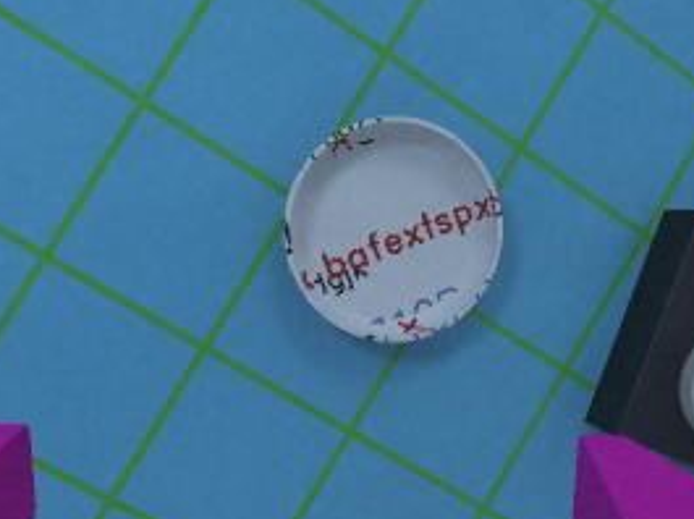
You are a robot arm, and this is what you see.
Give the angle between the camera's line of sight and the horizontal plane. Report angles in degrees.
Approx. 78°.
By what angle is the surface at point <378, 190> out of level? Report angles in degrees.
Approx. 0°.
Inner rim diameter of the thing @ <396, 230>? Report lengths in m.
Approx. 0.054 m.
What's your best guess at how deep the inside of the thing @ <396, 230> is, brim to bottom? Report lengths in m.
Approx. 0.009 m.
